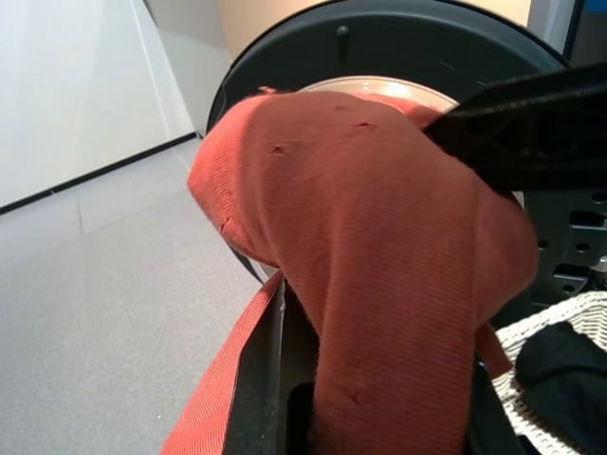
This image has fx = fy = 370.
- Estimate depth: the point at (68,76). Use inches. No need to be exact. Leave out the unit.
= 49
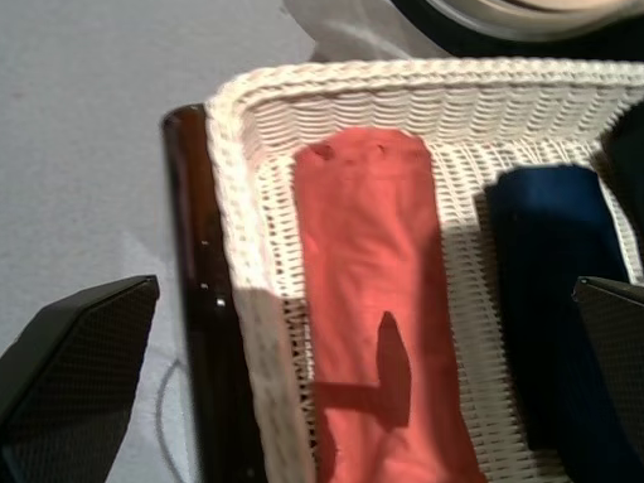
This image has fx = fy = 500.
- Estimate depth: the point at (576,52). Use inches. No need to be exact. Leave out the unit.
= 16
